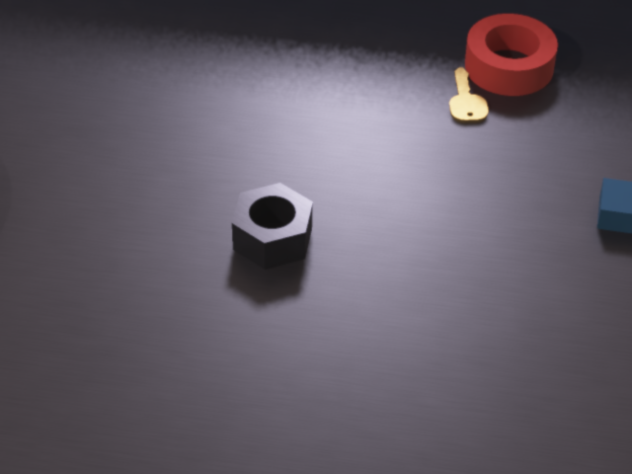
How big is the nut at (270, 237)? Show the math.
True size: about 4.5 cm
Edges: (269, 268), (273, 185)
Size in pixels = sqrt((273 - 269)^2 + (268 - 185)^2) = 83 px
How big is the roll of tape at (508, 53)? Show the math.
True size: about 5.1 cm
Edges: (466, 48), (554, 60)
Size in pixels = sqrt((554 - 466)^2 + (60 - 48)^2) = 89 px
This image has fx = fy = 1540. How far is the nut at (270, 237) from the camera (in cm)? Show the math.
Distance from the camera = focal length * true size / size in pixels = 1540 * 4.5 / 83 = 83.5 cm
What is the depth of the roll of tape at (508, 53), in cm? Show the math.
Distance from the camera = focal length * true size / size in pixels = 1540 * 5.1 / 89 = 88.2 cm
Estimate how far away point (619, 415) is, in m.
0.734
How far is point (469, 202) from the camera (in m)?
0.832
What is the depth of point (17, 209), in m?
0.825
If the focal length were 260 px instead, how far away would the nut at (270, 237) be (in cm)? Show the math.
Distance from the camera = focal length * true size / size in pixels = 260 * 4.5 / 83 = 14.1 cm
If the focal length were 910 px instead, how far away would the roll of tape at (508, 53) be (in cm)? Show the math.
Distance from the camera = focal length * true size / size in pixels = 910 * 5.1 / 89 = 52.1 cm
